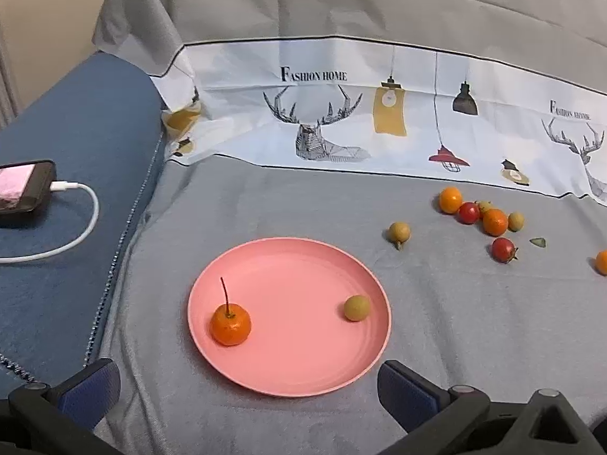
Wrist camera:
Any idea how wide the pink plate is?
0.201 meters or so.
Using depth, how far is the grey sofa cover at column 475, row 338 from the yellowish round fruit at column 357, row 308?
0.141 meters
Using depth, how far is the stemmed mandarin at column 230, row 325 from the pink plate at column 289, row 364?
roughly 0.066 meters
